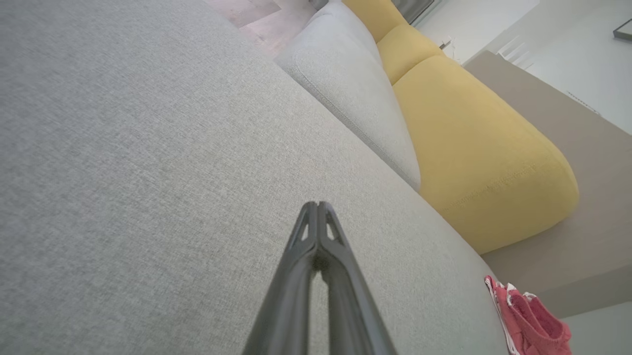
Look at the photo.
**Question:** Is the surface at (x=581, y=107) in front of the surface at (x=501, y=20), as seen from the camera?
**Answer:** Yes

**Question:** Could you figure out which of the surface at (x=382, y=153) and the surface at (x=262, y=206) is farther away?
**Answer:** The surface at (x=382, y=153)

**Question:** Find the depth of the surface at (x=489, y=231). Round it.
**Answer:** 0.73 m

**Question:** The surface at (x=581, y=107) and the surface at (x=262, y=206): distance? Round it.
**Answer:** 1.29 m

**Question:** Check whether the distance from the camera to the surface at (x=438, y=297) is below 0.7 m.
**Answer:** Yes

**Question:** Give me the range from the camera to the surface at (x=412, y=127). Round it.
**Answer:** 1.09 m

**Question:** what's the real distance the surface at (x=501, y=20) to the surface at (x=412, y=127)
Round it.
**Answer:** 1.31 m

